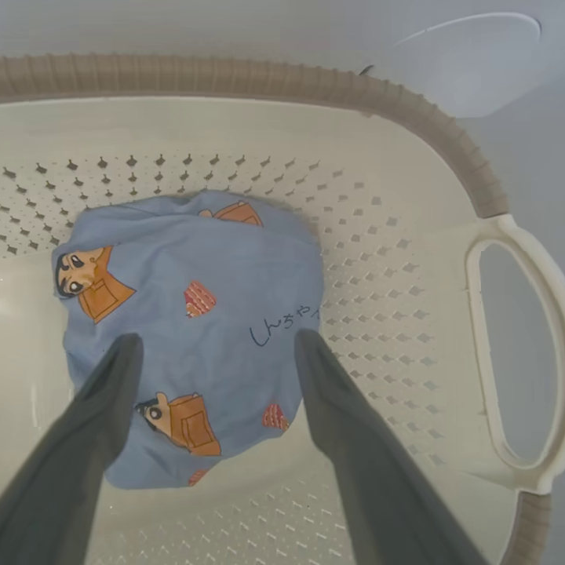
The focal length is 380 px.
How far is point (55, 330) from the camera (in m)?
0.236
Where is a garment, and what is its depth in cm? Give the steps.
Location: (189, 271)
Edges: (175, 197), (217, 462)
Size in the image = √((217 − 175)² + (462 − 197)²) = 268 px
Physical size ≈ 14.7 cm
Depth = focal length × physical size ÷ size in the image = 380 × 14.7 ÷ 268 = 20.8 cm
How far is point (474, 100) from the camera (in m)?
0.269
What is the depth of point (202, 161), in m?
0.172
